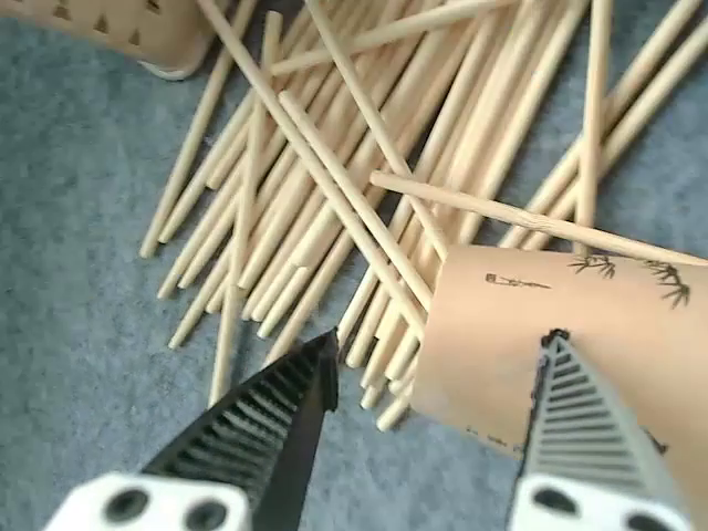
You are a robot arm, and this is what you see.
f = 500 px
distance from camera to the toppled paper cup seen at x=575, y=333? approximately 13.1 cm
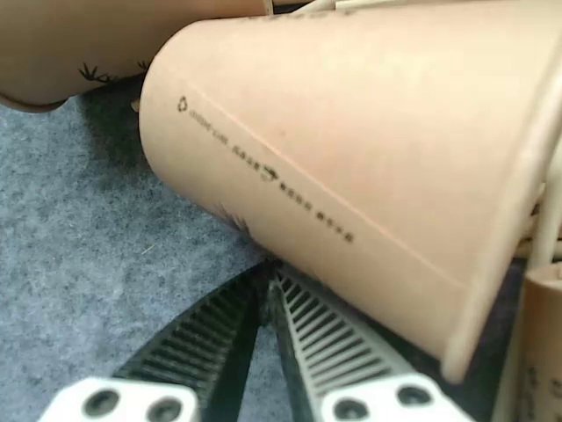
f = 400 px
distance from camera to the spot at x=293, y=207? approximately 7.9 cm
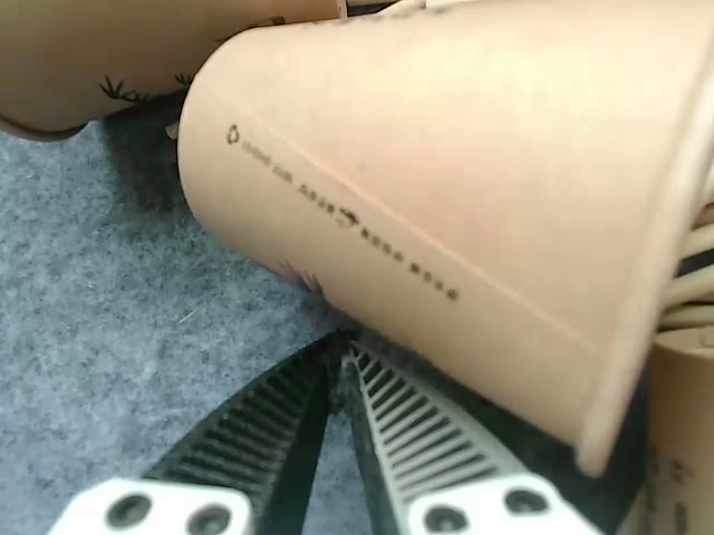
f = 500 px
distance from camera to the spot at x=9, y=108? approximately 12.2 cm
